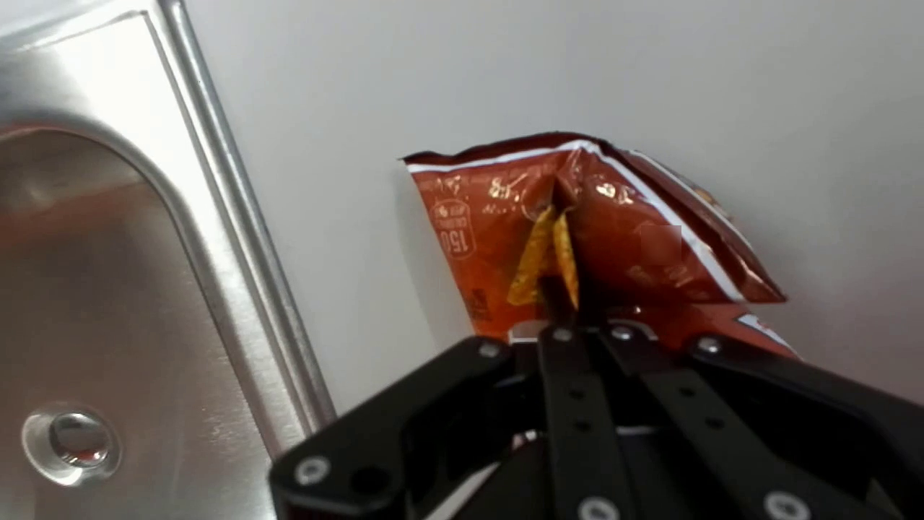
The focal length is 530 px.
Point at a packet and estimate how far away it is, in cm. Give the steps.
Location: (559, 204)
Endpoints: (581, 134), (604, 306)
Apparent size = √((604 - 581)² + (306 - 134)²) = 174 px
Real size ≈ 4.9 cm
Distance from the camera = focal length · real size / apparent size = 530 · 4.9 / 174 = 14.9 cm
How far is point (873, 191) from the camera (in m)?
0.19
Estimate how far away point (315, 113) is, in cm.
18.9
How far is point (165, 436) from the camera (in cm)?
22.8
